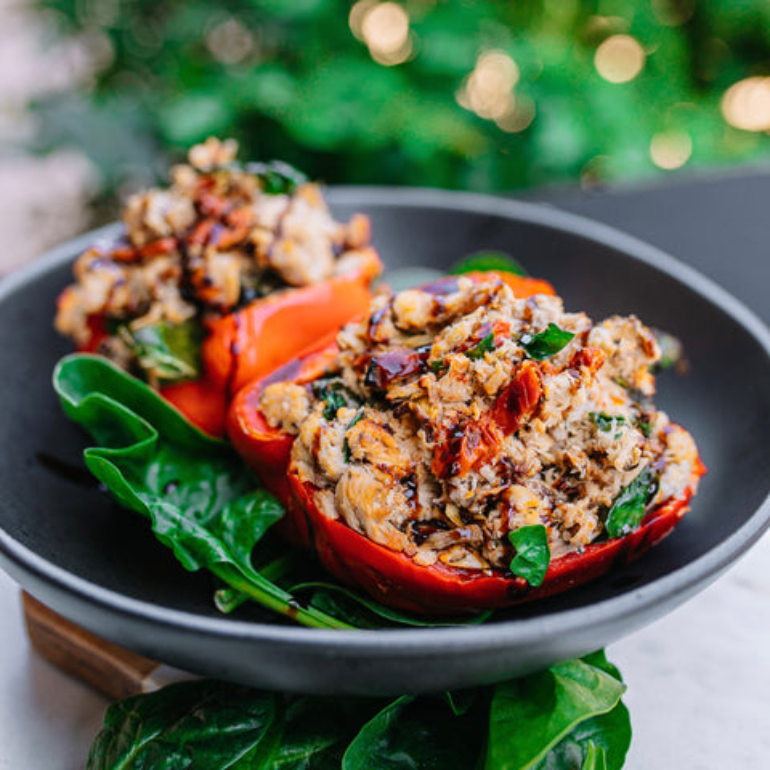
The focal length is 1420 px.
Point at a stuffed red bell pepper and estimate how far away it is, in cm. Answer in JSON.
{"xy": [469, 446], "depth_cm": 26.3}
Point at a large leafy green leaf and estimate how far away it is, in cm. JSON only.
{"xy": [175, 480], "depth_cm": 30.6}
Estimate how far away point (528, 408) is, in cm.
26.5
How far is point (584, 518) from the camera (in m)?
0.267
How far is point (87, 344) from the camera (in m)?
0.334
